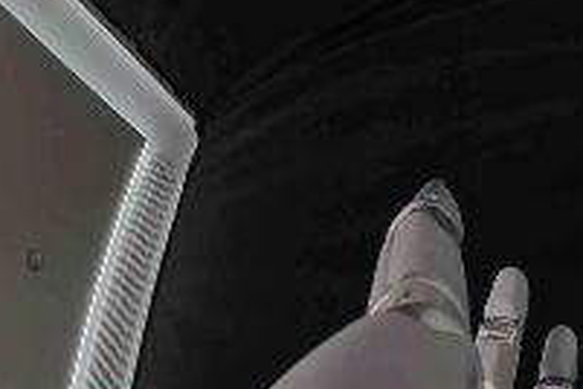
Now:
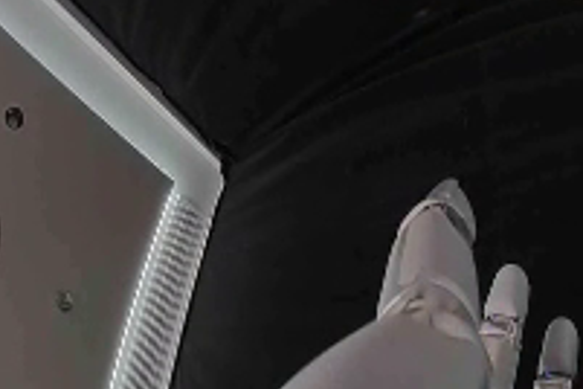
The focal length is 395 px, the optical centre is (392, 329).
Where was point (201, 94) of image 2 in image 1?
[176, 50]
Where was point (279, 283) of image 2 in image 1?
[252, 242]
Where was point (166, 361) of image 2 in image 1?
[138, 322]
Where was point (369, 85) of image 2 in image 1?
[348, 46]
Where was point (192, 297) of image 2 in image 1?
[164, 258]
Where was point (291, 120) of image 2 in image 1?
[267, 79]
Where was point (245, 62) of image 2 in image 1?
[222, 18]
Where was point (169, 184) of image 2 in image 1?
[141, 141]
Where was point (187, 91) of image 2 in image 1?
[162, 47]
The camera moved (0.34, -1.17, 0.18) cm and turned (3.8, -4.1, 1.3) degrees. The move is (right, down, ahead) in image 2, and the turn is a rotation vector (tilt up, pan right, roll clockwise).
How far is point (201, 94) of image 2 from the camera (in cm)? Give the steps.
Same point in image 1: (176, 50)
Lens distortion: too large to triangulate
Depth ≈ 145.6 cm
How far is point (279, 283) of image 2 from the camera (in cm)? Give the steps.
Same point in image 1: (252, 242)
Lens distortion: too large to triangulate
Depth ≈ 120.9 cm
